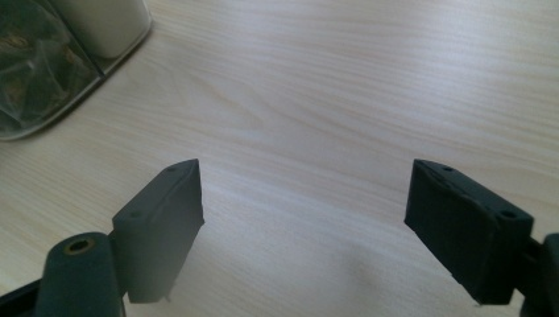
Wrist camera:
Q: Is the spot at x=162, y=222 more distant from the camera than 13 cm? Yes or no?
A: No
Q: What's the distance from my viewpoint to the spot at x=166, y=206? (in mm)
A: Around 72 mm
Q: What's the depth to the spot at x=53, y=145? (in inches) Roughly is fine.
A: Around 7 in
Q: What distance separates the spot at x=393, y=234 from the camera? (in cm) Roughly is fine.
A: Around 14 cm
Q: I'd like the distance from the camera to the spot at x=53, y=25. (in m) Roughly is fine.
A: Around 0.16 m
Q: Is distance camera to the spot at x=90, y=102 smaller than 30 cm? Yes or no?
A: Yes
